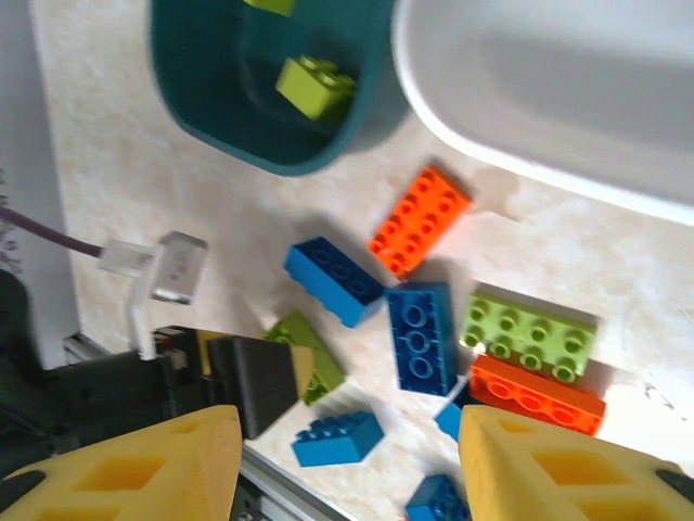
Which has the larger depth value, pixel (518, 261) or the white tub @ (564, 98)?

pixel (518, 261)

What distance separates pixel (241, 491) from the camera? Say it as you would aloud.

forty-three centimetres

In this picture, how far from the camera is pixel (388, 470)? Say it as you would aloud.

thirty-one centimetres

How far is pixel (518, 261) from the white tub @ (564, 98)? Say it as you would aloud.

eight centimetres

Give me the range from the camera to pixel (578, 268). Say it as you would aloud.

twenty-one centimetres

